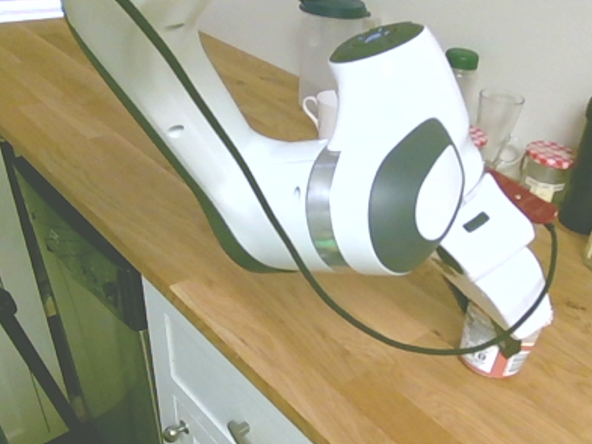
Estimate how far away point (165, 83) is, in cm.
34.4
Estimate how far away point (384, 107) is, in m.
0.38
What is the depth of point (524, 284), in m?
0.46
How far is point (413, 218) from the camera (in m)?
0.37
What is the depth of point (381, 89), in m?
0.38
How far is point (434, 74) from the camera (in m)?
0.40
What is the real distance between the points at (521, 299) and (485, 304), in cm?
5.4
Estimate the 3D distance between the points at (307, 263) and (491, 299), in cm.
15.0
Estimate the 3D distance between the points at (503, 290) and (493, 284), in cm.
0.9
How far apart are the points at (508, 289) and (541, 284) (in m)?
0.03
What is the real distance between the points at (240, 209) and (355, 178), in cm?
9.6
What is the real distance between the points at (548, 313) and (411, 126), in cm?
20.0
